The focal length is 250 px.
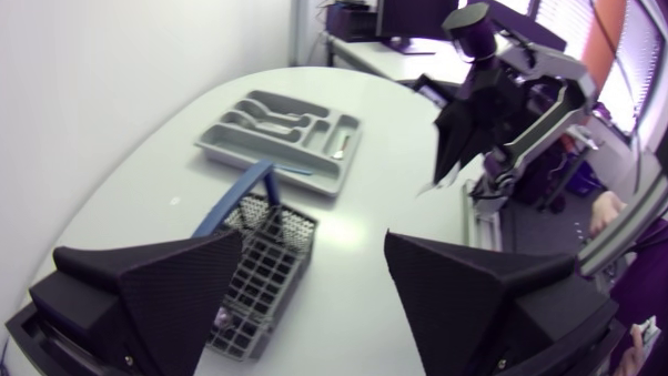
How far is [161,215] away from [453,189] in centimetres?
68.3

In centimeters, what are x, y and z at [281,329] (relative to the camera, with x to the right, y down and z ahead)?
(-7.8, 22.4, 34.4)

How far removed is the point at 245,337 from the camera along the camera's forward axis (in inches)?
9.28

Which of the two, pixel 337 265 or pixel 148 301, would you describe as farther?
pixel 337 265

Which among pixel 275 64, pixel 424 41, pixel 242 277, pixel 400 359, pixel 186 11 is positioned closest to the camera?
pixel 242 277

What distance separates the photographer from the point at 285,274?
303 millimetres

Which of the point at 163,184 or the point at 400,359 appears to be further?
the point at 163,184

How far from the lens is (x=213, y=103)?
0.724 metres

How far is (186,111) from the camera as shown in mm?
689

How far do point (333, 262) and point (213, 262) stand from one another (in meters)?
0.374

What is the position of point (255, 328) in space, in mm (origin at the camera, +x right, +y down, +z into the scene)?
(-85, 162, 244)

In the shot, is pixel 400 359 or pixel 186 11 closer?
pixel 400 359

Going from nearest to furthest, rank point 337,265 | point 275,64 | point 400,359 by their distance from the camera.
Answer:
point 400,359 < point 337,265 < point 275,64

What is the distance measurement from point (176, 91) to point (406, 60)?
1106 mm

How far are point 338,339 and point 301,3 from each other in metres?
1.041

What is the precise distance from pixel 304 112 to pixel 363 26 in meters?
0.915

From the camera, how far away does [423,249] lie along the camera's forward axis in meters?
0.076

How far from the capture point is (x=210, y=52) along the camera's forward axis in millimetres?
732

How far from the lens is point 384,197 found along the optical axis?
21.47 inches

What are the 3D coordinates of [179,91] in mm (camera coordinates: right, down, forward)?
(-509, -316, 673)

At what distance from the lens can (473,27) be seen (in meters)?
0.207

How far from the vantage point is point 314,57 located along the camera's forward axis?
1.553 metres

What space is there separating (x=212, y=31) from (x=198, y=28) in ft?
0.261
